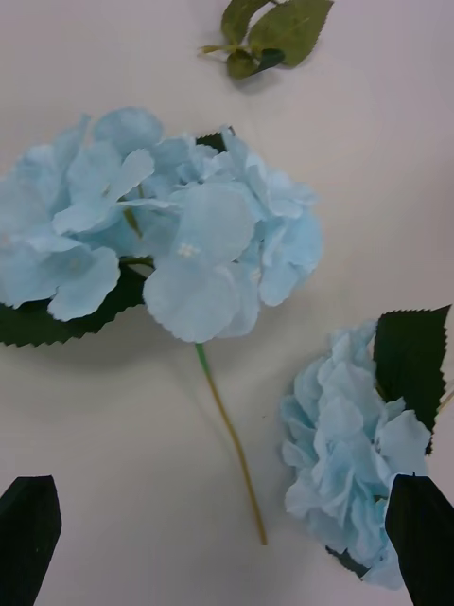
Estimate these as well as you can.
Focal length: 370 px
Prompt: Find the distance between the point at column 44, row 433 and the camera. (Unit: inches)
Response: That's 8.3 inches.

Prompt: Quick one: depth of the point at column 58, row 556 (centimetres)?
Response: I'd say 20.8 centimetres.

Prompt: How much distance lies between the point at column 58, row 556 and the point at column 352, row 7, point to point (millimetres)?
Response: About 484 millimetres.

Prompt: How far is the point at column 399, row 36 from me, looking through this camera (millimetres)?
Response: Roughly 360 millimetres from the viewpoint.

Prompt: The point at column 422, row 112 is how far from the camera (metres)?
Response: It's 0.367 metres away.

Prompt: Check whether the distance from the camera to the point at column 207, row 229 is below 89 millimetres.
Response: Nope.

